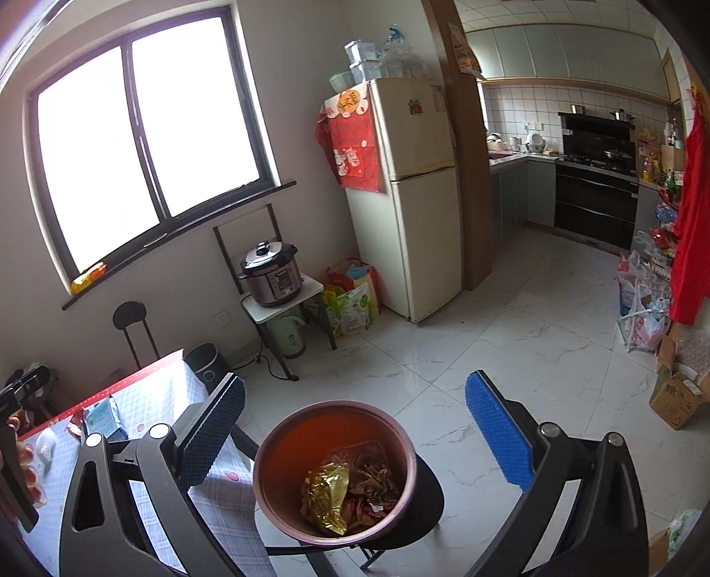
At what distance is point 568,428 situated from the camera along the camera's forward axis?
78.9 centimetres

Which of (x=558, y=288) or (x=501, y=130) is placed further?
(x=501, y=130)

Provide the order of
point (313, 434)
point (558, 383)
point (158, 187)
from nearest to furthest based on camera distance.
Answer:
1. point (313, 434)
2. point (558, 383)
3. point (158, 187)

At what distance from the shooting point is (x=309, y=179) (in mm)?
1523

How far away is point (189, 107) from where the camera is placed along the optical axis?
106.6 cm

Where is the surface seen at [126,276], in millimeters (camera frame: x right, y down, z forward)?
(-1184, -100, 1059)

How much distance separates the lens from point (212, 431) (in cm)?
8.1

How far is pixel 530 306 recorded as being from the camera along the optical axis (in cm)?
148.0

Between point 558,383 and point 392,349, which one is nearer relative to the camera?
point 558,383

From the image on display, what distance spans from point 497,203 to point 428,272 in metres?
1.028

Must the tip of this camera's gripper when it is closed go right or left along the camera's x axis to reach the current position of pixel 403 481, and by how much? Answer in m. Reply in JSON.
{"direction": "right", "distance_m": 0.086}

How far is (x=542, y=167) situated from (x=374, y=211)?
1.982 m

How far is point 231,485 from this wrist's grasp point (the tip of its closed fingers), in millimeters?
362

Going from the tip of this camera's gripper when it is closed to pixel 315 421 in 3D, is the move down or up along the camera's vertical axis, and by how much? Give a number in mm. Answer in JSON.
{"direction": "down", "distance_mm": 188}

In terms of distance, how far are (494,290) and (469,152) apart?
935mm

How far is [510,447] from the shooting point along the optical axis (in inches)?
2.72

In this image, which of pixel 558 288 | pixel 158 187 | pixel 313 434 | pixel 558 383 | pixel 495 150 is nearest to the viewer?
pixel 313 434

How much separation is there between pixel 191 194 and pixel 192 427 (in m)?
1.620

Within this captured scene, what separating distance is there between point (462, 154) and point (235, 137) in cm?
132.4

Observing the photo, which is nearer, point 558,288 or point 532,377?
point 532,377

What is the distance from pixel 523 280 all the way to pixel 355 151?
57.59 inches

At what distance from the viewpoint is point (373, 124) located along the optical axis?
1.064m

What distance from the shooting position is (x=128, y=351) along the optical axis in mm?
1140

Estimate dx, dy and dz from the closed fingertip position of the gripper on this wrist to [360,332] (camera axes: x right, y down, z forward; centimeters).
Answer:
(4.4, 18.8, 153.0)

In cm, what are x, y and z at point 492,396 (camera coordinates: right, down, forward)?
(5.1, 3.7, 8.7)

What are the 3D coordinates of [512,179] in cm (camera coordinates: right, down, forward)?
(146.3, -106.0, 203.9)

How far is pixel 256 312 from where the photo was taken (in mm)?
1285
